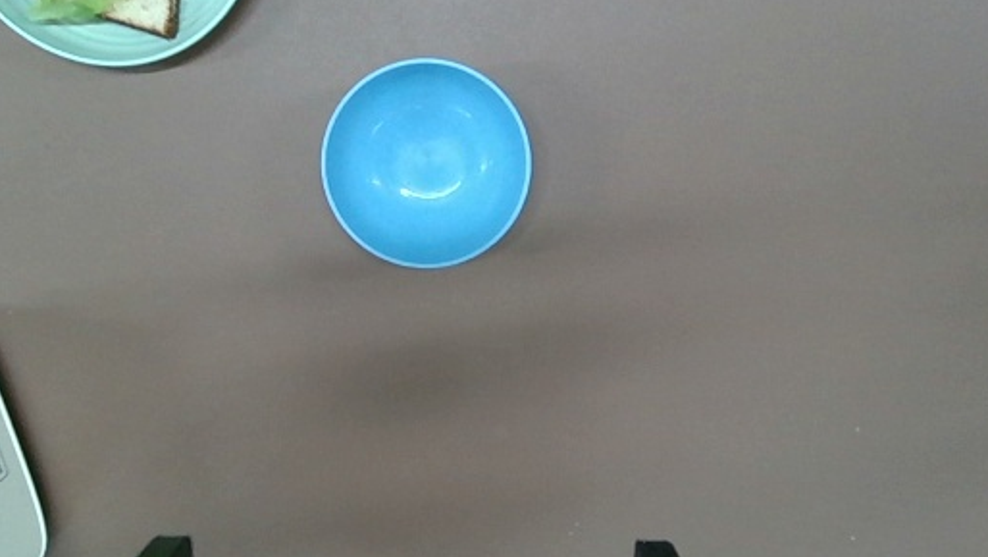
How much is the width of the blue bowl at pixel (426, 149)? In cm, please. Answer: 13.4
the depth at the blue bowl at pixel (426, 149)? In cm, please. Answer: 51.0
